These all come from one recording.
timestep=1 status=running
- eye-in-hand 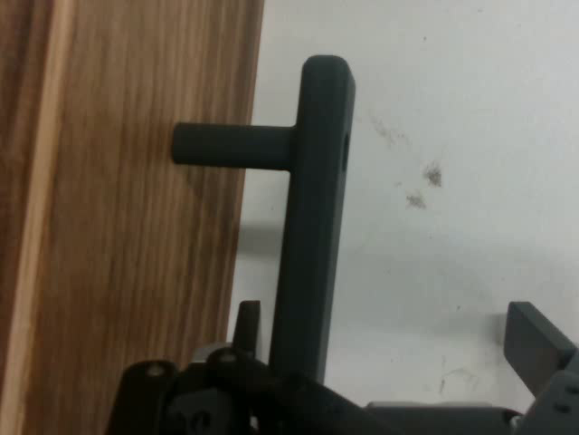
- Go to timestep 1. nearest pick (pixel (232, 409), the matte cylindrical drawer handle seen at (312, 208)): Pixel (232, 409)
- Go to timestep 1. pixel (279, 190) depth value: 24 centimeters
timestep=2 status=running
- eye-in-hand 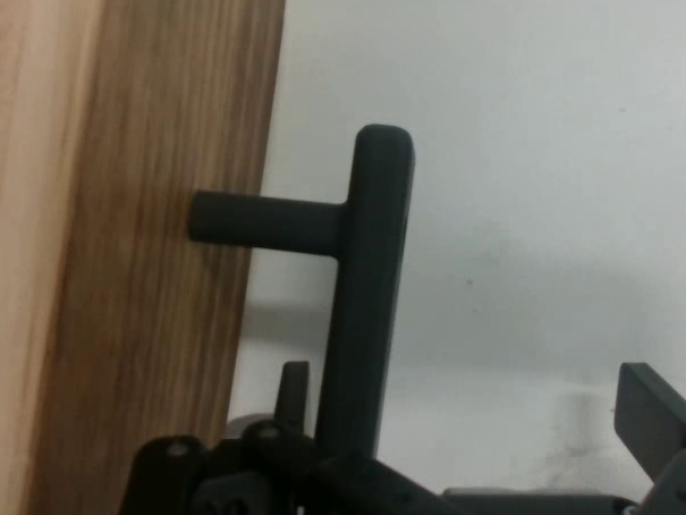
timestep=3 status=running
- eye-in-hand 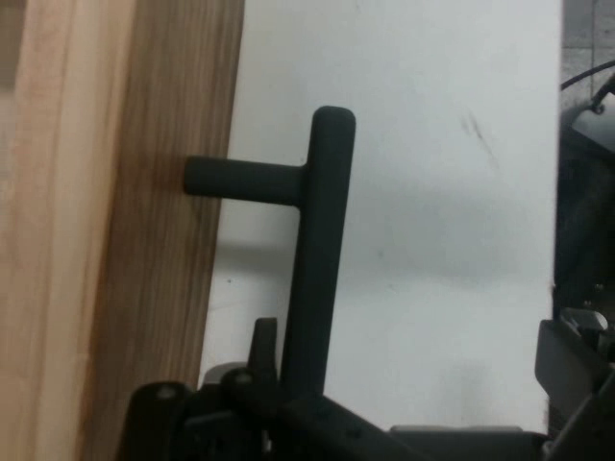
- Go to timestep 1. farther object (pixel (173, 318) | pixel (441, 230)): Pixel (441, 230)
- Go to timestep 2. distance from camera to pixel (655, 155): 23 centimeters
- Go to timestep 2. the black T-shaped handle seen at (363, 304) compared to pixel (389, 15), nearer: The black T-shaped handle seen at (363, 304)
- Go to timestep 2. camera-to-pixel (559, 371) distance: 23 centimeters
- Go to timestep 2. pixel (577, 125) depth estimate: 23 centimeters
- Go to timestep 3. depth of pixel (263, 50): 27 centimeters
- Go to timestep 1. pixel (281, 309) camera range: 15 centimeters
